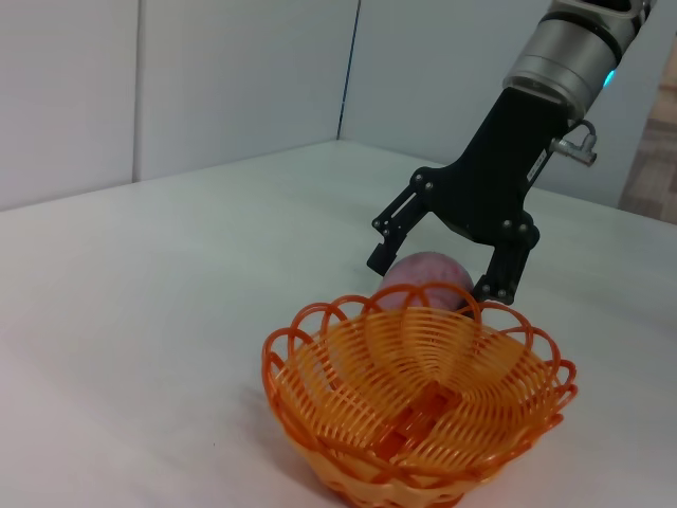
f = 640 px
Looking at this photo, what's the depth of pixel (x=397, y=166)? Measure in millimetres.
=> approximately 762 millimeters
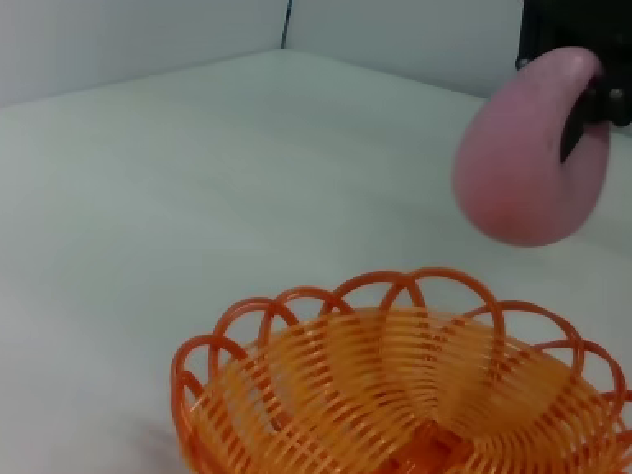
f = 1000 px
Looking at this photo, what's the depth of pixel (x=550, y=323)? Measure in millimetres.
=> approximately 435 millimeters
